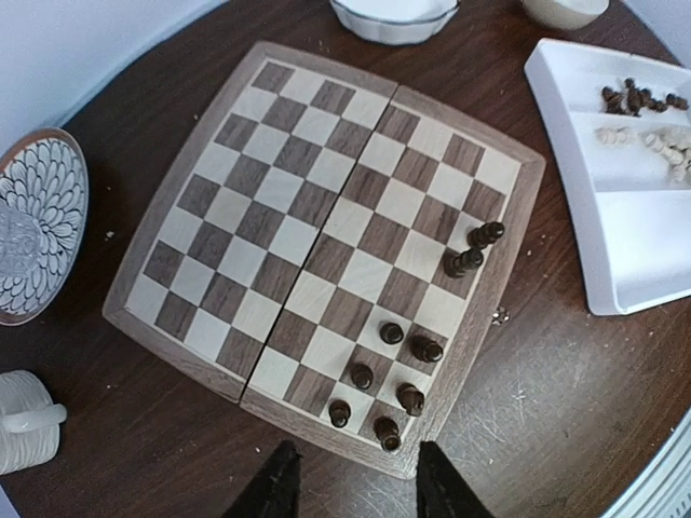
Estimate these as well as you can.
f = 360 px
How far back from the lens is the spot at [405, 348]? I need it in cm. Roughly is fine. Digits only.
25
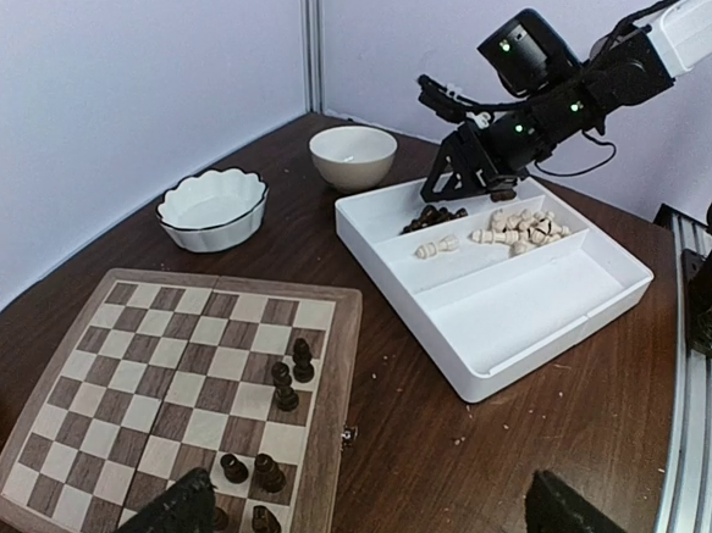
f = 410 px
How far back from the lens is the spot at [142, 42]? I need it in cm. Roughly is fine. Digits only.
47
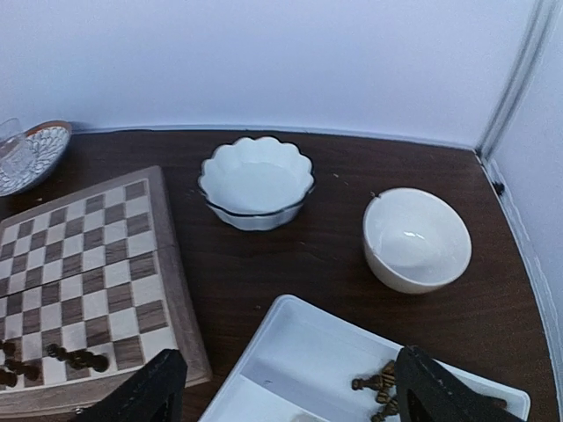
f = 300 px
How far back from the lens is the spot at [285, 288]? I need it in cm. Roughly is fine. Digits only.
30
